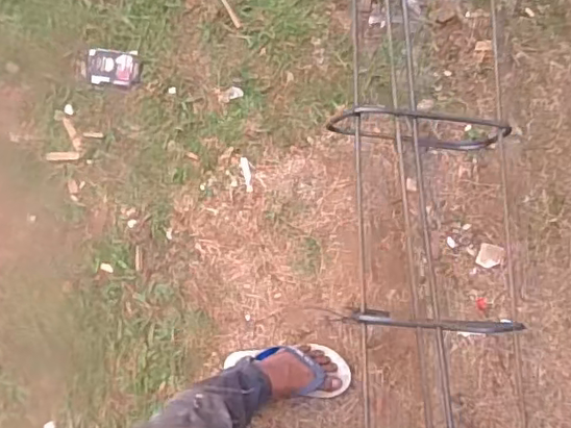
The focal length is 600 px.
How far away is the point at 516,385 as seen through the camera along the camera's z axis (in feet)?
4.033

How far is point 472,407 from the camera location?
1.224 meters

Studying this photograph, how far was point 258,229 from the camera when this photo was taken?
4.214 feet

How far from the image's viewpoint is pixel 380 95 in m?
1.348

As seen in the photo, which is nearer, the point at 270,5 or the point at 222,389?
the point at 222,389

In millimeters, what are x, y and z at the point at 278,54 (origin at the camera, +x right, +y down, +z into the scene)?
(-14, -359, 1361)

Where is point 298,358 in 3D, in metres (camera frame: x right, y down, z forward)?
(0.027, 0.287, 1.178)

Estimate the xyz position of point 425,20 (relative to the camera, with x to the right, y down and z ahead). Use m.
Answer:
(0.323, -0.442, 1.376)

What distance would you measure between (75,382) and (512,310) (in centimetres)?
92.6

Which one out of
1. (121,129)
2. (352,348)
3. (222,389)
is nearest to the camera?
(222,389)

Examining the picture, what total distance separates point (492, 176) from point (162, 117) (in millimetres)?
746

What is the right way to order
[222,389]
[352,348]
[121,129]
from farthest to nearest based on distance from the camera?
[121,129] > [352,348] > [222,389]

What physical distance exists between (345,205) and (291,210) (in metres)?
0.116

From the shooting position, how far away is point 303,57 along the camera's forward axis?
1.355 metres

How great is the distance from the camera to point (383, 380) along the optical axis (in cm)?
120.7

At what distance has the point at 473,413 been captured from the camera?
1222mm

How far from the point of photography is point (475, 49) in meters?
1.366

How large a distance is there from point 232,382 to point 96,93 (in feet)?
2.423

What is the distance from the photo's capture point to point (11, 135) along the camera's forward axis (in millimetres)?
1354

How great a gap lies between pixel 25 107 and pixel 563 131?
1.201m

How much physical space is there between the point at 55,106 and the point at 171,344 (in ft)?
1.951

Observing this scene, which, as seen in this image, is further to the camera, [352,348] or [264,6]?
[264,6]
